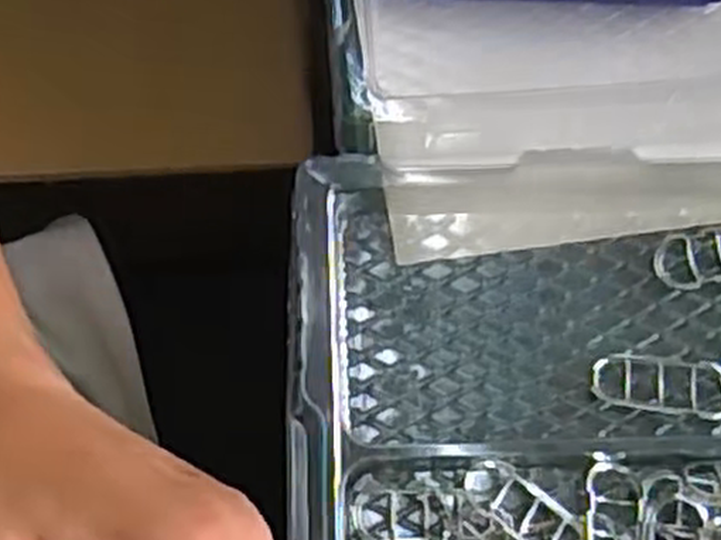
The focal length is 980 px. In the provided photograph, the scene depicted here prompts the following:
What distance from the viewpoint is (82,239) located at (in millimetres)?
534

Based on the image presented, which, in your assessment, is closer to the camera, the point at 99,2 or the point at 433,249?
the point at 433,249

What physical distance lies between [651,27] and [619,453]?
19.6 cm

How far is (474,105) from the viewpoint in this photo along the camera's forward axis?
1.380ft

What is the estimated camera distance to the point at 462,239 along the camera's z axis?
414 mm

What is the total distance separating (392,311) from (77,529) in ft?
0.661

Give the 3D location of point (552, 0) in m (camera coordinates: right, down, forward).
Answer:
(0.088, -0.124, 0.452)

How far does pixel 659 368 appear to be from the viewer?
39.4cm

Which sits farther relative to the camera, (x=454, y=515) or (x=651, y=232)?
(x=651, y=232)

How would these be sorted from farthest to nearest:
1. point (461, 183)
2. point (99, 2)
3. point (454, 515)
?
point (99, 2), point (461, 183), point (454, 515)

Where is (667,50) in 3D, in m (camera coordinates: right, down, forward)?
(0.138, -0.099, 0.444)

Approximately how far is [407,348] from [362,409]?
0.100 ft

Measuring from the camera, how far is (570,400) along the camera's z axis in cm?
39.1

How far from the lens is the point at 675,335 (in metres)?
0.400

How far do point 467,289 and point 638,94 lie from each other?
0.112 meters

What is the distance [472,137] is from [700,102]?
3.83 inches

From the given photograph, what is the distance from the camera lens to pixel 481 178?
16.18 inches

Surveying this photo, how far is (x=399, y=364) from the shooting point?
0.394m

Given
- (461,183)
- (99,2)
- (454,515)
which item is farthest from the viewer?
(99,2)

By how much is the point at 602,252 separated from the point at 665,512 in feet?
0.346

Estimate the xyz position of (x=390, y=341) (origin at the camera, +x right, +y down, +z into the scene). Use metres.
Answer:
(0.012, 0.029, 0.397)

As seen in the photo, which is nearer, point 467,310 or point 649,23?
point 467,310

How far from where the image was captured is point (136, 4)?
0.645 metres
